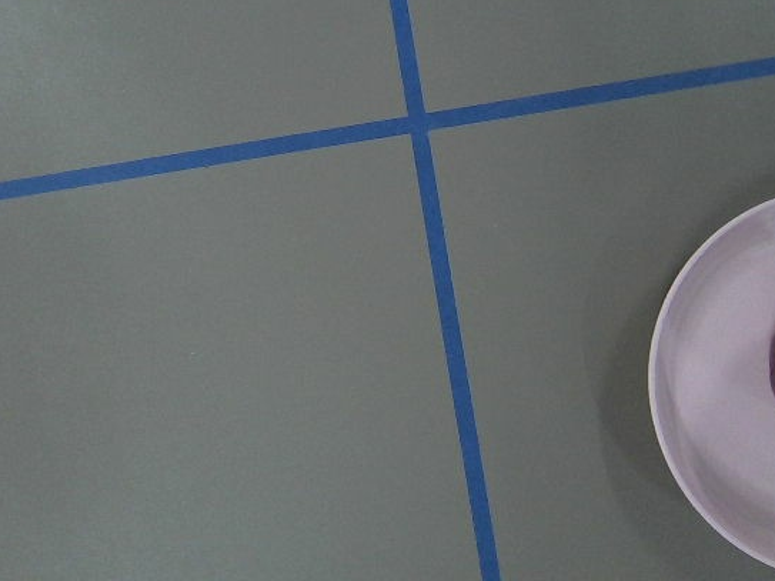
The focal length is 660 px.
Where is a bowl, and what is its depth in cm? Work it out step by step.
Pixel: (764, 480)
Edge pixels: (745, 213), (745, 551)
Size in pixels = 551 - 213 = 338 px
True size ≈ 17.0 cm
Depth = focal length * true size / size in pixels = 660 * 17.0 / 338 = 33.2 cm
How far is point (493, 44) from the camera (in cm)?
37.4
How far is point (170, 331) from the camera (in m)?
0.37
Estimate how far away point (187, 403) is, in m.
0.37
